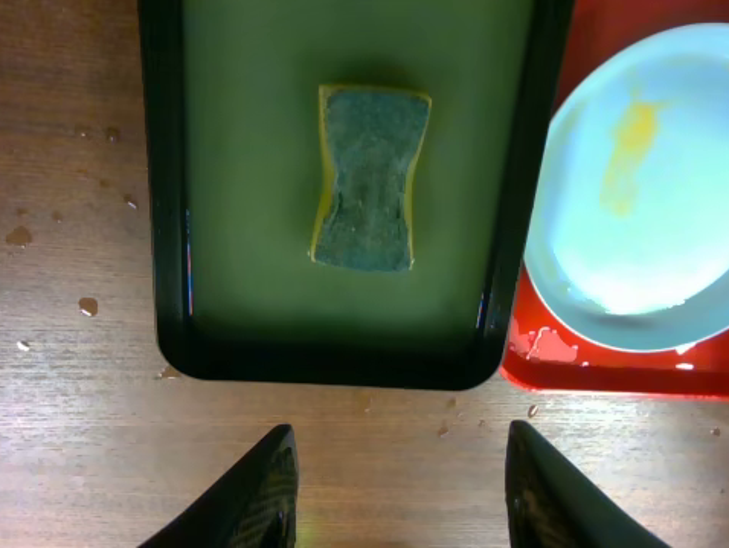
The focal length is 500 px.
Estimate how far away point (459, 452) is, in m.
0.353
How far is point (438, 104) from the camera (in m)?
0.264
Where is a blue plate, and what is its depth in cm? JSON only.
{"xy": [694, 151], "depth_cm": 28.9}
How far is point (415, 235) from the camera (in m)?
0.287
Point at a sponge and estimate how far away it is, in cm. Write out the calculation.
Location: (371, 118)
Endpoints: (364, 271), (375, 88)
Size in the image = sqrt((375 - 364)^2 + (271 - 88)^2) = 183 px
Physical size: about 9.2 cm
Distance = focal length * physical size / size in the image = 500 * 9.2 / 183 = 25.1 cm
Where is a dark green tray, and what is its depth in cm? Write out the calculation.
Location: (439, 51)
Endpoints: (151, 193), (533, 193)
Size in the image = 533 - 151 = 382 px
Physical size: about 19.3 cm
Distance = focal length * physical size / size in the image = 500 * 19.3 / 382 = 25.3 cm
